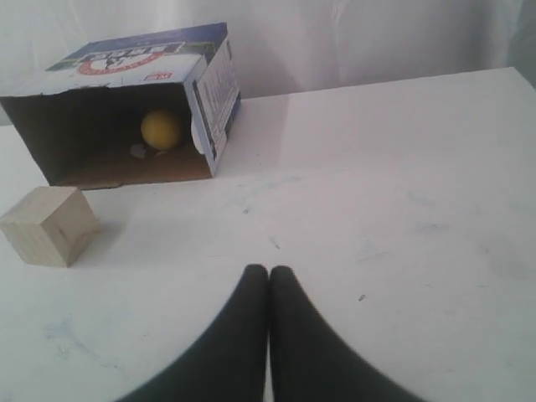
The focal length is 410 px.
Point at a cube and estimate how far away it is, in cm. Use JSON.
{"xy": [48, 224], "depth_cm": 41.9}
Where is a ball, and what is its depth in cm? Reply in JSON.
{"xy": [161, 129], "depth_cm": 60.1}
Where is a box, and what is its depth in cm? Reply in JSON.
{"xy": [133, 58], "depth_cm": 56.0}
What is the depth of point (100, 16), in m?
0.724
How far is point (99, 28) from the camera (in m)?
0.738
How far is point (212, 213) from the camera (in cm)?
48.5
